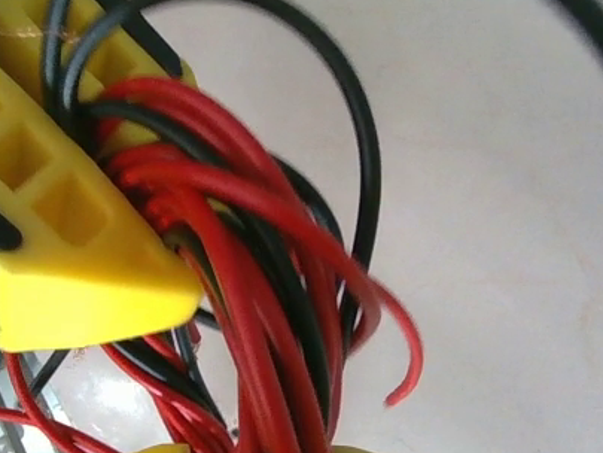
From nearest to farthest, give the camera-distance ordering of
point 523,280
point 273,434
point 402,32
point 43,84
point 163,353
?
1. point 273,434
2. point 43,84
3. point 163,353
4. point 523,280
5. point 402,32

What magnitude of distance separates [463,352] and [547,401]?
0.038 metres

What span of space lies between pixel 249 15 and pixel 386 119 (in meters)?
0.140

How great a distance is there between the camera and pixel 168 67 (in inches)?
4.66

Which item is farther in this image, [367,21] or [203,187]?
[367,21]

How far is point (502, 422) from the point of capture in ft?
0.796

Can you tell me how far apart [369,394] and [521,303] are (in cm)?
7.8

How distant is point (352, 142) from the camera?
32.6cm

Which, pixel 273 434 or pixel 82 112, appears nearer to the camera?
pixel 273 434

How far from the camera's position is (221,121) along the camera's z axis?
8.8cm

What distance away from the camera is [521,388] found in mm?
245

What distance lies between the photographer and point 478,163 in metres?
0.290

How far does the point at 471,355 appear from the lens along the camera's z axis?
0.257 metres

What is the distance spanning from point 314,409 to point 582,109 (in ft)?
0.805

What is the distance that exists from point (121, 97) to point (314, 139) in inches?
9.54

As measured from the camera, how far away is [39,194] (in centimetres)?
8.8

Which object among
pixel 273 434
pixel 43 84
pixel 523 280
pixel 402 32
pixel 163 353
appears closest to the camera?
pixel 273 434

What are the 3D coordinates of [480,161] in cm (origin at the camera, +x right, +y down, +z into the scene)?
(8.5, -3.0, 29.0)

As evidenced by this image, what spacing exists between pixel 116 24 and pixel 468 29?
256 millimetres

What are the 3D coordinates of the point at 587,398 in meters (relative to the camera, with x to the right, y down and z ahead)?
(0.111, 0.067, 0.233)

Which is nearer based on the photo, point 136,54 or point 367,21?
point 136,54

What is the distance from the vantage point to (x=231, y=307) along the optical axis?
0.260ft

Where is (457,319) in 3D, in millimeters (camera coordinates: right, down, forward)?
(69, 42, 266)
